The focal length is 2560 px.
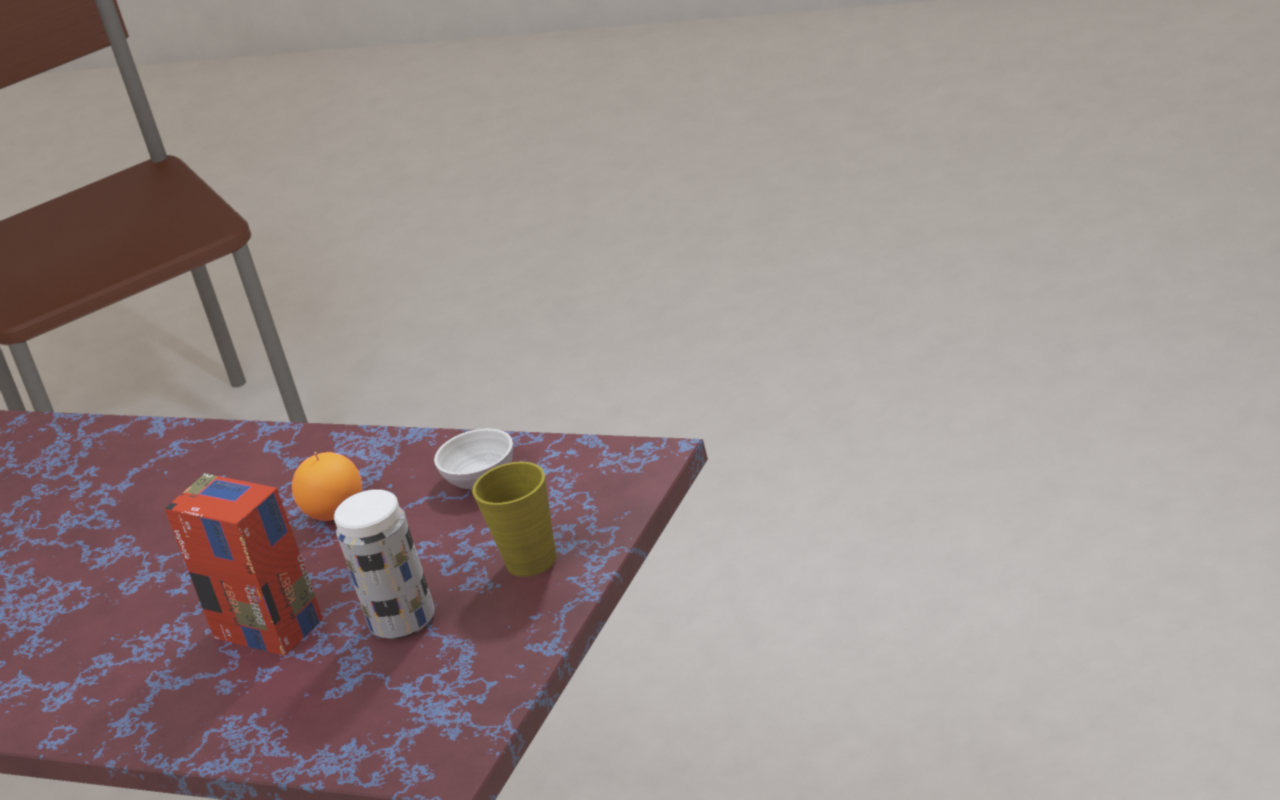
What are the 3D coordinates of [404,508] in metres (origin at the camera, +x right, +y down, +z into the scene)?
(-0.254, 0.117, 2.759)

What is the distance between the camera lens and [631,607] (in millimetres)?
3766

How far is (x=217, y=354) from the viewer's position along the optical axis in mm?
4726

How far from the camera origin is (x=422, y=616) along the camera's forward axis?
2550 mm

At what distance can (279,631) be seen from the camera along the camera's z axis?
256.0cm

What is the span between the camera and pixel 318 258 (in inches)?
195.75

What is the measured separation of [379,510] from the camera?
2498mm

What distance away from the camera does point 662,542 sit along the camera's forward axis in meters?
3.891

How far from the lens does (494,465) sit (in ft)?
8.943

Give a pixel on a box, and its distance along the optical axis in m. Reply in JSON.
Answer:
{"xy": [244, 563], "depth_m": 2.519}

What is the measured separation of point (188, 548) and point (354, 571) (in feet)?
0.580

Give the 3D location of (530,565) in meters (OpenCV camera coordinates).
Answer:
(-0.111, 0.167, 2.590)

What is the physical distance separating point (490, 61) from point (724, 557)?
2088 millimetres

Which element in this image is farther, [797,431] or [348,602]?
[797,431]

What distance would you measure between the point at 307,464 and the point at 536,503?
321 millimetres

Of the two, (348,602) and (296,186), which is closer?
(348,602)

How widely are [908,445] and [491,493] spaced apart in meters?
1.480

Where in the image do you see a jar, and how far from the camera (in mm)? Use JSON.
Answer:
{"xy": [384, 564], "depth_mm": 2503}

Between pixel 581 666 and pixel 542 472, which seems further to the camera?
pixel 581 666
